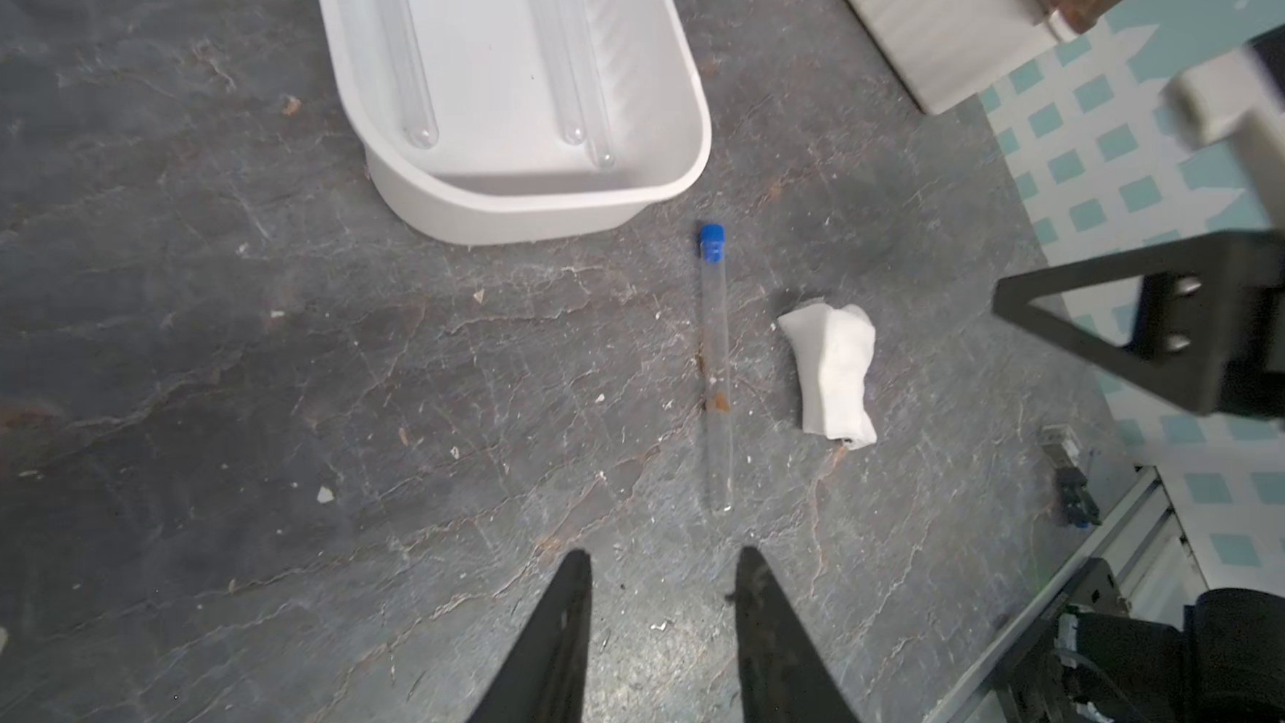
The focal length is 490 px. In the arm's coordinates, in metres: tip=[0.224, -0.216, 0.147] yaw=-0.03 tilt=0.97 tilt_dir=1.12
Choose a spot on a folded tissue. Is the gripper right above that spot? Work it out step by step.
Folded tissue: at (833, 373)
Going straight down, the gripper lands at: (493, 541)
Error right in the picture ~ 0.187 m
Error up in the picture ~ 0.085 m
Picture right, in the arm's axes = (cos(yaw), sin(yaw)) = (cos(-0.03), sin(-0.03)) = (1.000, -0.030)
Picture up, in the arm's axes = (-sin(yaw), cos(yaw)) = (0.030, 1.000)
Move = error right * picture right + error up * picture up = 0.187 * (1.000, -0.030) + 0.085 * (0.030, 1.000) = (0.190, 0.079) m
New position = tip + move = (0.224, -0.216) + (0.190, 0.079) = (0.414, -0.137) m
Distance to move = sqrt(0.190**2 + 0.079**2) = 0.206 m
Lined up (within 0.02 m)? 0.206 >= 0.02, so no
